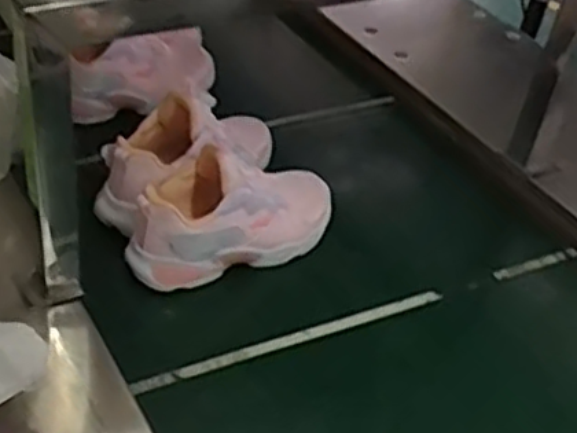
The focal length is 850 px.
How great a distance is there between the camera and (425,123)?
112.7 cm

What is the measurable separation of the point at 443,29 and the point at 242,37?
0.406 meters

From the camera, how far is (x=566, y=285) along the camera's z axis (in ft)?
2.771

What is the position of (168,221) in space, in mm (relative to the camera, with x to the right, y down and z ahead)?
(-105, 5, 735)

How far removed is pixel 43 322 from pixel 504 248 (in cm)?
52.9

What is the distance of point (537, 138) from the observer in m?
0.921

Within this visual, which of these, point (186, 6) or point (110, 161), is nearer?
point (186, 6)

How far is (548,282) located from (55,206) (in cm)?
47.0

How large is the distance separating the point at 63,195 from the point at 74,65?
25.4 cm

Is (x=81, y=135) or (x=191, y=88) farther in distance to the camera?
(x=81, y=135)

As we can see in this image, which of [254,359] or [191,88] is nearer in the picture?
[254,359]

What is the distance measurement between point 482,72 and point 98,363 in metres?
0.902

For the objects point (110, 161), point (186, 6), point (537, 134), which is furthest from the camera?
point (537, 134)

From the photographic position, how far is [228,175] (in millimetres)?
746

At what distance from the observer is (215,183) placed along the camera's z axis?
0.767m

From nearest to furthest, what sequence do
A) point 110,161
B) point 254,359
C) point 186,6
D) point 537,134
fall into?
point 186,6, point 254,359, point 110,161, point 537,134

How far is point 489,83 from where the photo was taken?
1.463m

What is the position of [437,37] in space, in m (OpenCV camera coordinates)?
(0.223, -0.269, 1.362)

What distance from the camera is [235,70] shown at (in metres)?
1.102

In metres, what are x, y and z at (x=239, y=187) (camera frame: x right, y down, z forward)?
(-0.044, -0.025, 0.756)

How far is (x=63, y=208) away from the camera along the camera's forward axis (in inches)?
28.75

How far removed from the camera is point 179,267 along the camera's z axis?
75.9 cm

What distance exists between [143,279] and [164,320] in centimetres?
4.7
